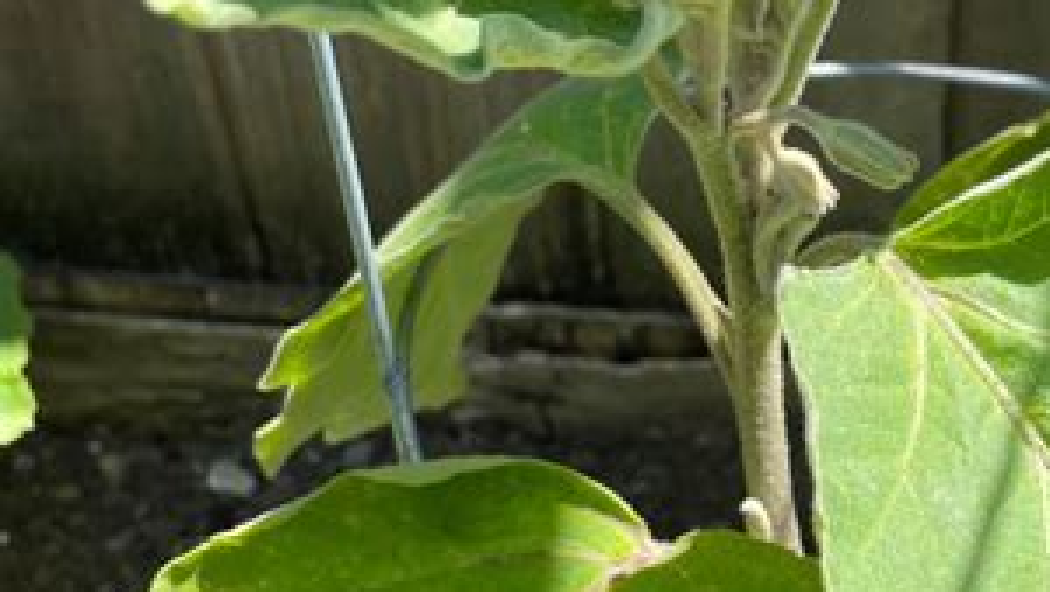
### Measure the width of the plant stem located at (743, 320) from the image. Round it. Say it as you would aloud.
one centimetre

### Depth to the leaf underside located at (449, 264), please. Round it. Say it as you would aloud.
seventy-four centimetres

